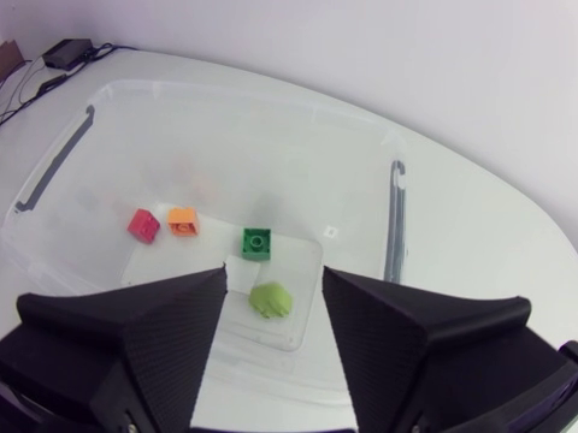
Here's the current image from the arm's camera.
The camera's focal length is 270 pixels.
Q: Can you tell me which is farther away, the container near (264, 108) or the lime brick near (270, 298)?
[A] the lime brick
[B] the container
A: A
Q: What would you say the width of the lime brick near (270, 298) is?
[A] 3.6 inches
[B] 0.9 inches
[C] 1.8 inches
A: C
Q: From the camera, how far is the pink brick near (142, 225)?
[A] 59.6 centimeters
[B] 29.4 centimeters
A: B
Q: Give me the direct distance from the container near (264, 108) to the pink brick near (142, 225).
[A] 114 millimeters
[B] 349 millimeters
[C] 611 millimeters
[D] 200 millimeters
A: D
